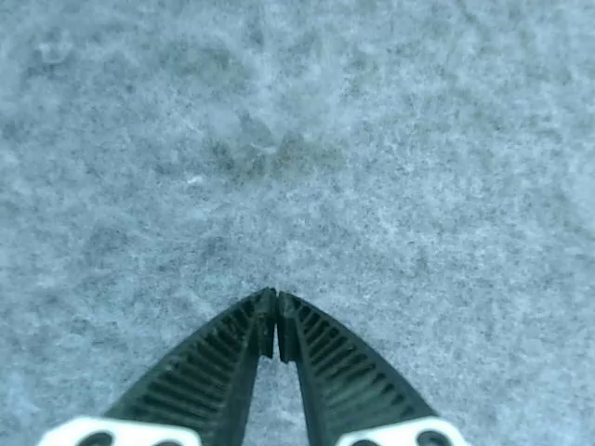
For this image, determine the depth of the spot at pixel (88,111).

about 0.144 m

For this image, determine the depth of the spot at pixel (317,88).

about 0.147 m

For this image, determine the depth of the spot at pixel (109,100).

about 0.144 m

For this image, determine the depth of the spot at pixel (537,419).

about 0.132 m

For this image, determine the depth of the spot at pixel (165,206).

about 0.139 m

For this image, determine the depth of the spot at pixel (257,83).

about 0.146 m

